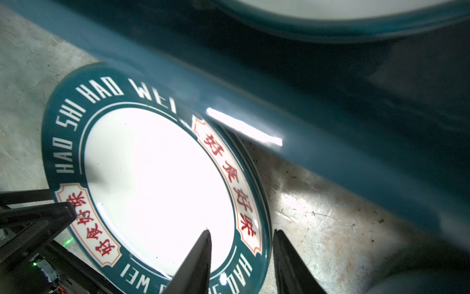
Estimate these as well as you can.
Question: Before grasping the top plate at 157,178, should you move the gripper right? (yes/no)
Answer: No

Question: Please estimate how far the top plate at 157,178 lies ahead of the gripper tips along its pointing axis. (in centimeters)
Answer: 4.6 cm

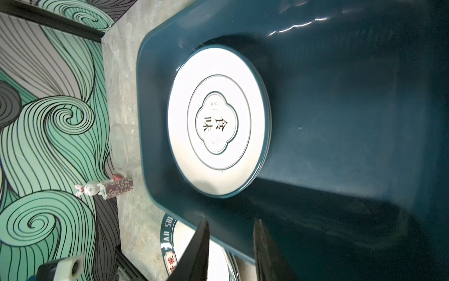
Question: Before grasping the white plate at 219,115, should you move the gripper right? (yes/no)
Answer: No

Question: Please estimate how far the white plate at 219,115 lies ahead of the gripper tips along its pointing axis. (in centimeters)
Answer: 15.6 cm

